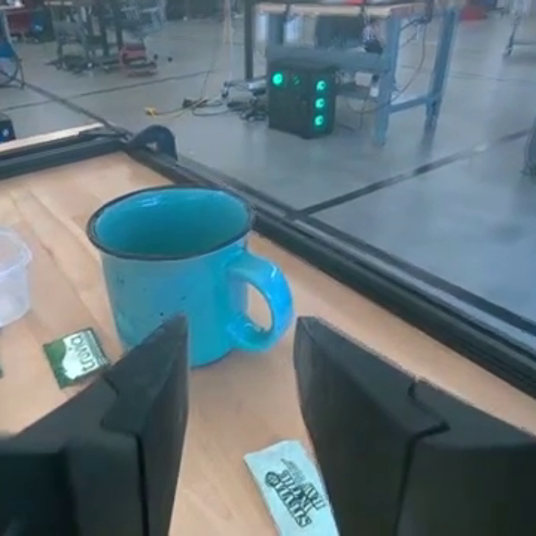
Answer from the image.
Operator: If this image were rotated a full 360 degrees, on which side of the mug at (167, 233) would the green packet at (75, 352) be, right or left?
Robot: left
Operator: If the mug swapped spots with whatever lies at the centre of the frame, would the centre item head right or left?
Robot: left
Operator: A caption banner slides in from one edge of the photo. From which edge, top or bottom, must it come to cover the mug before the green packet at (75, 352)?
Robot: top
